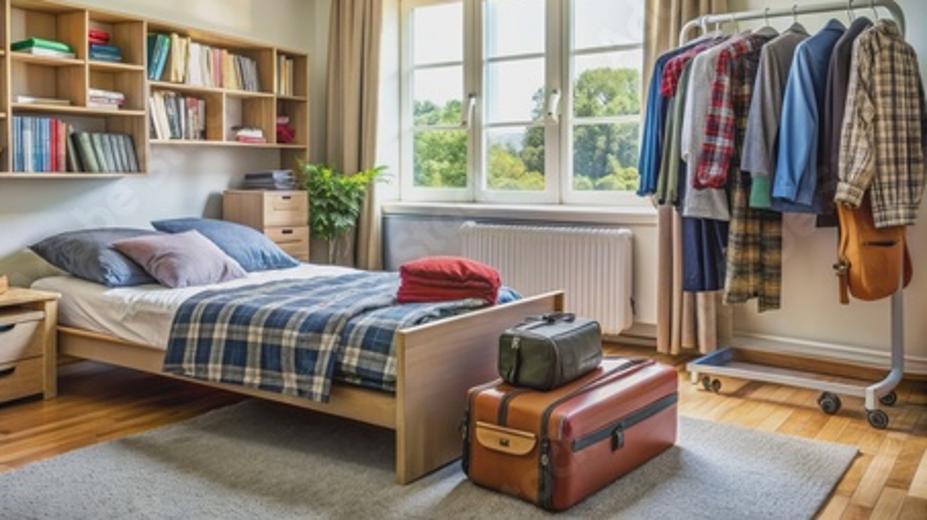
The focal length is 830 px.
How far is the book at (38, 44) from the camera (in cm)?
379.9
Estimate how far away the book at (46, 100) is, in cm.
387.4
